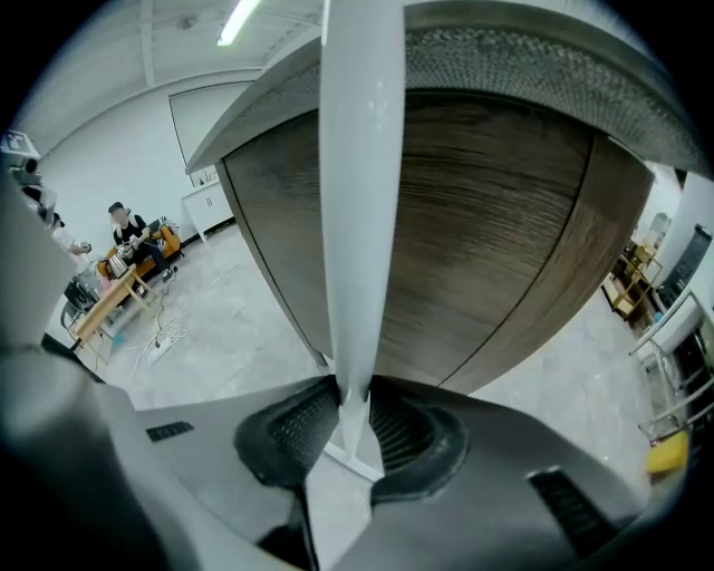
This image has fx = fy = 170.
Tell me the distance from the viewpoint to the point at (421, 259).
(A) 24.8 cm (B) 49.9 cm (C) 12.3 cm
C
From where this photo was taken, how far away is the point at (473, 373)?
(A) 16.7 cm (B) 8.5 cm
A
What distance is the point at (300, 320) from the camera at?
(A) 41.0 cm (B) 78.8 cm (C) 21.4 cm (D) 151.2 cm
A
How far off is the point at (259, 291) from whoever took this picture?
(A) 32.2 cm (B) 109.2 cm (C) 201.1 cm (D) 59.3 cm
B
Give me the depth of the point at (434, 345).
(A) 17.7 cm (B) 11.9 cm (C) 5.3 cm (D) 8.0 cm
A
